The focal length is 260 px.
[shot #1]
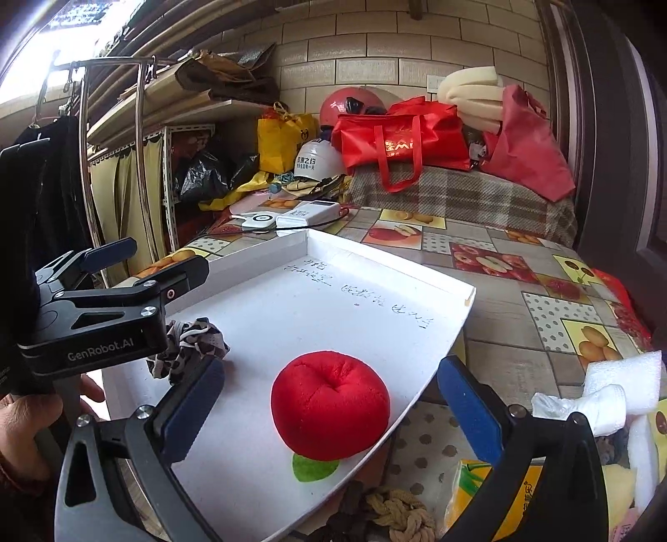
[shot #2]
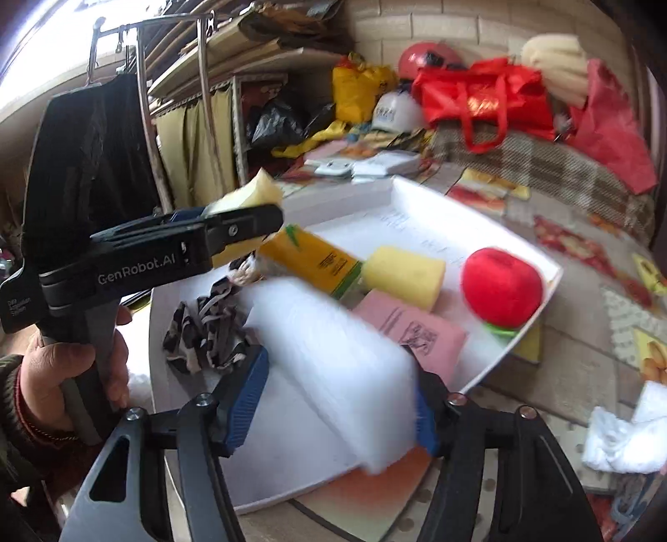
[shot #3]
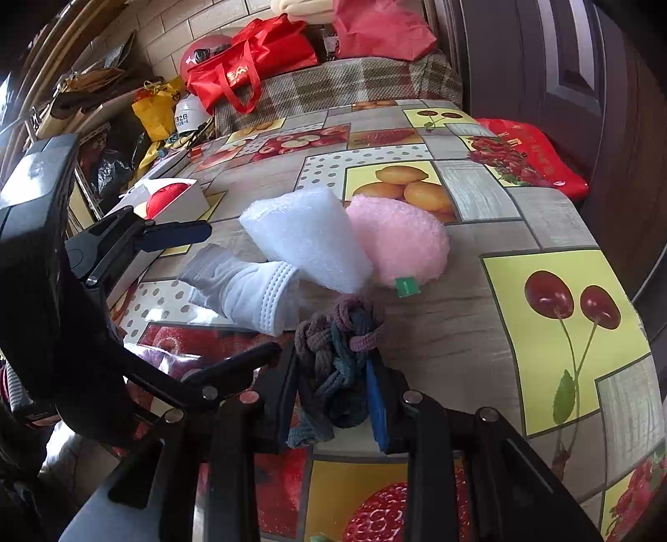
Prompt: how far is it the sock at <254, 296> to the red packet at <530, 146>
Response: Approximately 66.3 centimeters.

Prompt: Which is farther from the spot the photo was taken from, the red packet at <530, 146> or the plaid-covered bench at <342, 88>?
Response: That would be the plaid-covered bench.

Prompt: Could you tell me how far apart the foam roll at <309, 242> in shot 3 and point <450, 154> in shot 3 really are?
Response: 24.6 centimeters or so.

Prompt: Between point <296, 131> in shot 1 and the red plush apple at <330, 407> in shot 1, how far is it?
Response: Approximately 96.8 centimeters.

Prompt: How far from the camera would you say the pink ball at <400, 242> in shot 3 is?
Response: Roughly 12.7 centimeters from the viewpoint.

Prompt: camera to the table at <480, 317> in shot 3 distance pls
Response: I'd say 12.7 centimeters.

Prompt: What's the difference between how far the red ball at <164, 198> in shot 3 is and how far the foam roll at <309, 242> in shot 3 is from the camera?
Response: The red ball at <164, 198> in shot 3 sits 12.8 centimeters further back.

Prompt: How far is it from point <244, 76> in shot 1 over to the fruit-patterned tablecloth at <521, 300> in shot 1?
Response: I get 117.6 centimeters.

